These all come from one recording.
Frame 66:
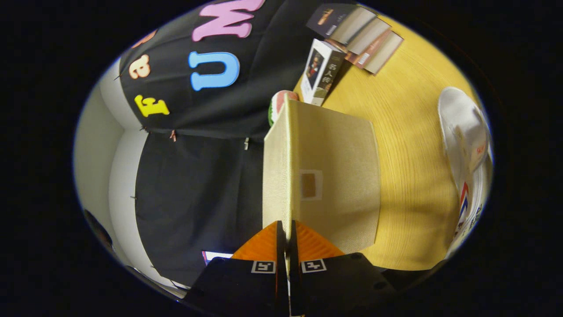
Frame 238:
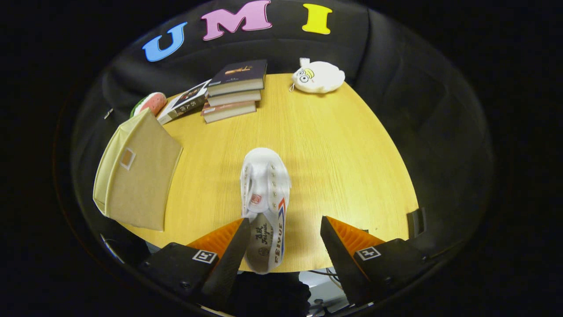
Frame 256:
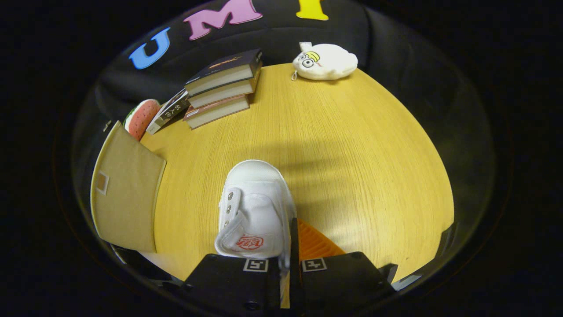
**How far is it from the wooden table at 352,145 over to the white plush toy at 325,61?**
268mm.

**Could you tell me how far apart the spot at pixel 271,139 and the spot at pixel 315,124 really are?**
86mm.

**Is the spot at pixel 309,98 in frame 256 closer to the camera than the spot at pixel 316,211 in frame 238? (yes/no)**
No.

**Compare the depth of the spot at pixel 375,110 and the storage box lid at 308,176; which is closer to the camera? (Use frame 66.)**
The storage box lid at 308,176.

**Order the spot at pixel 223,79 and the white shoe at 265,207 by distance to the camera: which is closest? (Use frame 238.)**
The white shoe at 265,207.

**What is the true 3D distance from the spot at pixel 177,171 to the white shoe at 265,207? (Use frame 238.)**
276mm.

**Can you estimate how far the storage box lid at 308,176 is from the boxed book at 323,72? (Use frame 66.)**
308mm.

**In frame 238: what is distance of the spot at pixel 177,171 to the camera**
296mm.

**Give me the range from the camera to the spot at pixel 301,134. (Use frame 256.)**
241mm.

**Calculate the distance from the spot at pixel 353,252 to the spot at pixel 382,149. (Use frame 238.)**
345mm.

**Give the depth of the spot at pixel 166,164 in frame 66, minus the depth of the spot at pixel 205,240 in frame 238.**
938mm.

